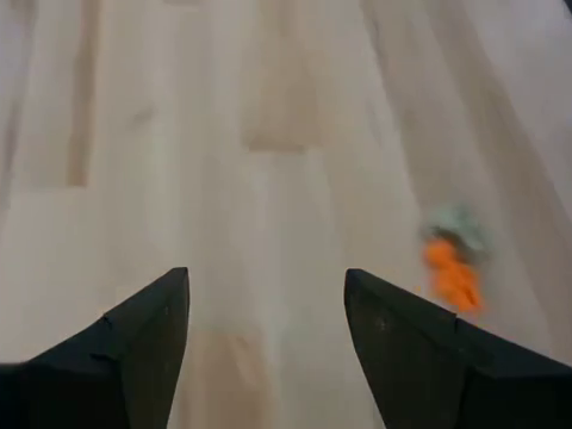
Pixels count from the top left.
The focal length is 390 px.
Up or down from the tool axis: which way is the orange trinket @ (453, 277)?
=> down
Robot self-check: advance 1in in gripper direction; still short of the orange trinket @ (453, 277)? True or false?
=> true
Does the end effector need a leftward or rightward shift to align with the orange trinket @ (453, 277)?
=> right
